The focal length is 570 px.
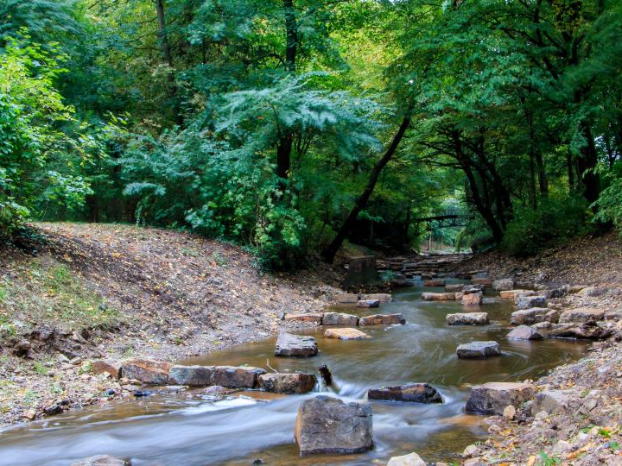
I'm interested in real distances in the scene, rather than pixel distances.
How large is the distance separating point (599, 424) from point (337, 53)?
47.4ft

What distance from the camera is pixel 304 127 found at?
13.0 metres

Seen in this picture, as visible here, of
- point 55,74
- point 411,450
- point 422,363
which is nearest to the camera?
point 411,450

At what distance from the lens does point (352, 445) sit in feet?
15.0

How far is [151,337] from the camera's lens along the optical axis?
330 inches

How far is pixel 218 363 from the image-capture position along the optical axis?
7.61 meters

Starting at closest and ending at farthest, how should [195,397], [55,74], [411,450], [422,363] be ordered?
[411,450]
[195,397]
[422,363]
[55,74]

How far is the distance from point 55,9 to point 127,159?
4789 millimetres

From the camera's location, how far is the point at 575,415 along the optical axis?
4.15 metres

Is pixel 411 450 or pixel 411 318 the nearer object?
pixel 411 450

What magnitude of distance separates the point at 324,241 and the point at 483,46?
27.4 feet

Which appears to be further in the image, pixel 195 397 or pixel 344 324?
pixel 344 324

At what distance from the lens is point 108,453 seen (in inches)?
182

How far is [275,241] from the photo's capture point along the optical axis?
13988 millimetres

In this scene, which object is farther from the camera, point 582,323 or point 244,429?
point 582,323

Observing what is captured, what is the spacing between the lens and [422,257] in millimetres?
31194

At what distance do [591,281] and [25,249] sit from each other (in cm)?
1172

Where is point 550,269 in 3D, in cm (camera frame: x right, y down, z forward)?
(666, 102, 1625)

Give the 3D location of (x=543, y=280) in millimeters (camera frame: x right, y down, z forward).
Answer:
(6195, 1280, 15542)

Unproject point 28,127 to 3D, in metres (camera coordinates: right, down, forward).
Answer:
(-4.30, -1.61, 8.44)

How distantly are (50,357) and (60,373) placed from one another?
1.36 ft

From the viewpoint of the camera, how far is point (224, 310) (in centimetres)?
1041

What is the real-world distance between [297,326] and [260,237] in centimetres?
371
